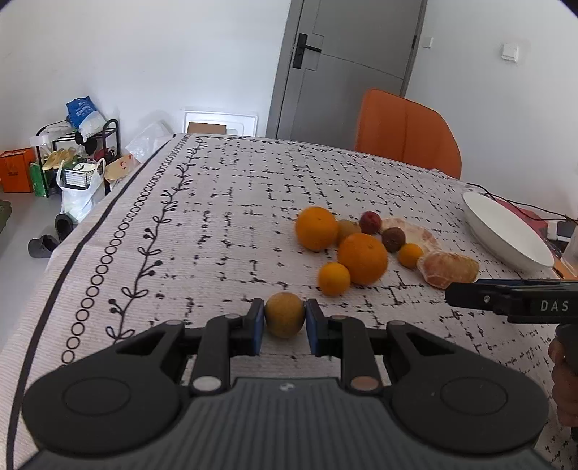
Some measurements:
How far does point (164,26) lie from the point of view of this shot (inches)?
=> 43.5 inches
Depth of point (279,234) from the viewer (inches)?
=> 9.8 inches
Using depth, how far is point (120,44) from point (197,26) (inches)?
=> 20.2 inches
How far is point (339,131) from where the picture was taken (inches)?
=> 66.5 inches
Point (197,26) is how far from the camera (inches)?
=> 45.5 inches
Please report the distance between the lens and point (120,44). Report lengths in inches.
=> 43.3 inches
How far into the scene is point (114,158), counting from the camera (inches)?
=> 57.4 inches
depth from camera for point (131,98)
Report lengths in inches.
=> 52.9 inches
